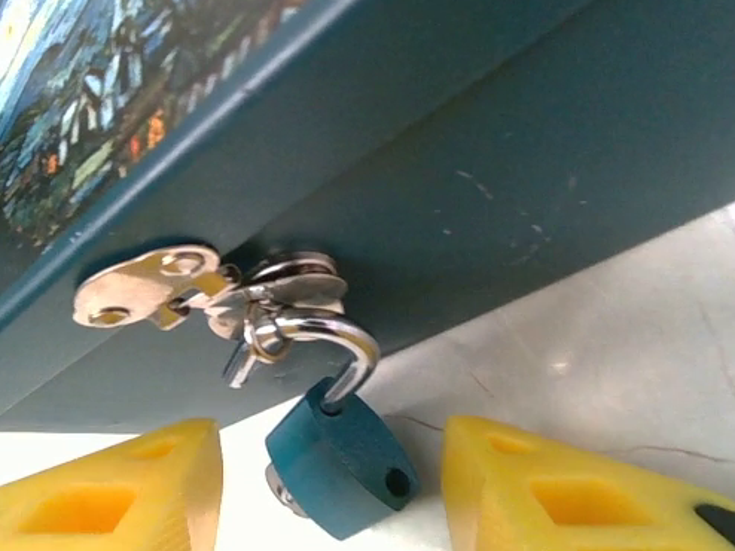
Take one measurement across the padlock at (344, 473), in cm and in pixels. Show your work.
Physical size ~ 2.4 cm
Edges: (286, 415), (387, 516)
Size in pixels = sqrt((387 - 286)**2 + (516 - 415)**2) = 143 px
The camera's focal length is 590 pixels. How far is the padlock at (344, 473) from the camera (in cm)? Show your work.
Distance = focal length * physical size / size in pixels = 590 * 2.4 / 143 = 9.9 cm
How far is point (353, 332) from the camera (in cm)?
8.3
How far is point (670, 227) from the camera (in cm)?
8.9
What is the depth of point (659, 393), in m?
0.086
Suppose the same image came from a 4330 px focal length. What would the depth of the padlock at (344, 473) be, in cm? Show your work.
Distance = focal length * physical size / size in pixels = 4330 * 2.4 / 143 = 72.7 cm
